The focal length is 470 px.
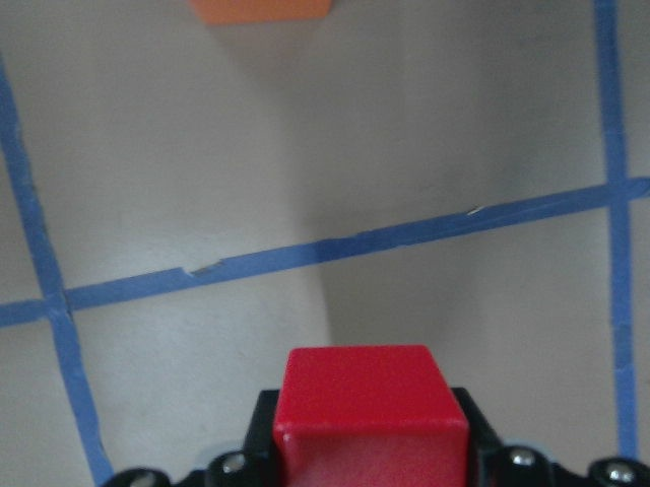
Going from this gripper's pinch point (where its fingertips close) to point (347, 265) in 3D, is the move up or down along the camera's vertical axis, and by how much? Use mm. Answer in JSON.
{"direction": "up", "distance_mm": 48}

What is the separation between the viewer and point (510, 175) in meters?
0.200

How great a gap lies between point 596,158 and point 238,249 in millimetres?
157

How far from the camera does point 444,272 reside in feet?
0.676

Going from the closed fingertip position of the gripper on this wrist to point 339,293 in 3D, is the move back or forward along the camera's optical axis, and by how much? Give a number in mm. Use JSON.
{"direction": "forward", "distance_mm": 45}

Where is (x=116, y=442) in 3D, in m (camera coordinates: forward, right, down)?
(0.210, -0.094, 0.089)

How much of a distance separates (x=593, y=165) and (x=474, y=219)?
0.056 metres

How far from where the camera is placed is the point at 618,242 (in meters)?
0.209

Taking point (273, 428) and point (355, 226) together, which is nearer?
point (273, 428)

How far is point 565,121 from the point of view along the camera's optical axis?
19.8 cm

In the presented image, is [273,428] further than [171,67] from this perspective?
No

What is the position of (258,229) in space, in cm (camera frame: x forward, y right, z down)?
(19.7, -2.9, -0.6)

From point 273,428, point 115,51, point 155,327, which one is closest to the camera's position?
point 273,428

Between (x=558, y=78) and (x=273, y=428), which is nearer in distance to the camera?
(x=273, y=428)

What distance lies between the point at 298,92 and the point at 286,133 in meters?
0.016

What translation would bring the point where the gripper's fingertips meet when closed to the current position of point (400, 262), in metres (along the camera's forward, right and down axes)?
(0.044, 0.020, -0.050)

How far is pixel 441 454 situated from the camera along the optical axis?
0.118 meters

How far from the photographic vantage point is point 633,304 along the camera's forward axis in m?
0.215

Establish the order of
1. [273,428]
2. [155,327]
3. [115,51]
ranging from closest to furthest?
1. [273,428]
2. [115,51]
3. [155,327]

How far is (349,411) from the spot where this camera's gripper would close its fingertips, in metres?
0.040

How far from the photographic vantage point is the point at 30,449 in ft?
0.683

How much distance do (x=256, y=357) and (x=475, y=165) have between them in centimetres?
12.5

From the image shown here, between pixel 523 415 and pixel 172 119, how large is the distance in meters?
0.204

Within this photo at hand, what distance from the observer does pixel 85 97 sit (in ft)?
0.602

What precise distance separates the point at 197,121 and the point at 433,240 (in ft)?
0.358

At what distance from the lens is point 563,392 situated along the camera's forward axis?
0.221 m

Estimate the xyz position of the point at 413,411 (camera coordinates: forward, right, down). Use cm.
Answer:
(12.2, 2.2, 4.3)
